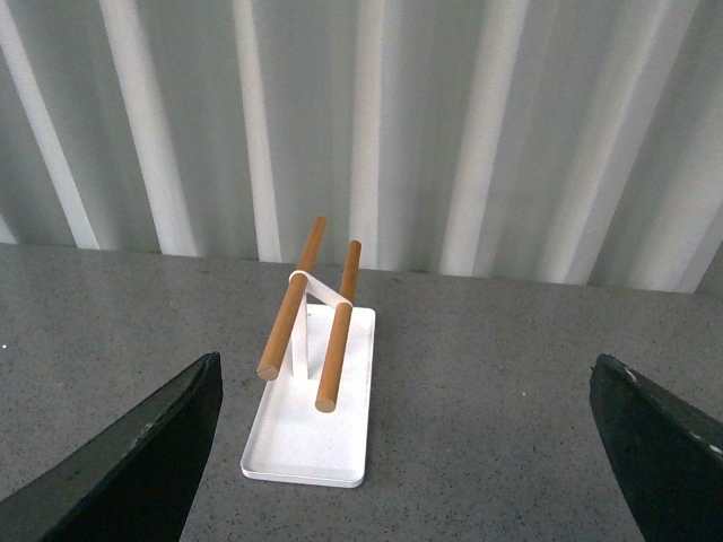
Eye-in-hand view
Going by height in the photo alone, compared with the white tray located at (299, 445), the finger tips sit higher.
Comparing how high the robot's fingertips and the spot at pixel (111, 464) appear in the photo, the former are higher.
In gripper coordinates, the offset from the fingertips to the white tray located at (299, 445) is 6.5 cm to the left, 27.2 cm down and 20.5 cm forward.
